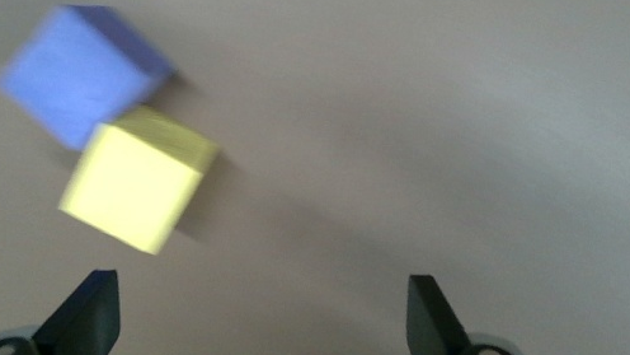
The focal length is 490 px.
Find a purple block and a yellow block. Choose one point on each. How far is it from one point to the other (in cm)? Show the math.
Purple block: pixel (81, 75), depth ≈ 27.7 cm
Yellow block: pixel (139, 185), depth ≈ 28.9 cm
Offset in the image plane ≈ 7.0 cm
Depth offset = 28.9 - 27.7 = 1.2 cm
Distance = √(offset in the image plane² + depth offset²) = √(7.0² + 1.2²) = 7.1 cm
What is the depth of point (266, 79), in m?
0.334
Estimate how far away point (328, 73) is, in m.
0.331
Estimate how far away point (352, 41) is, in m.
0.327
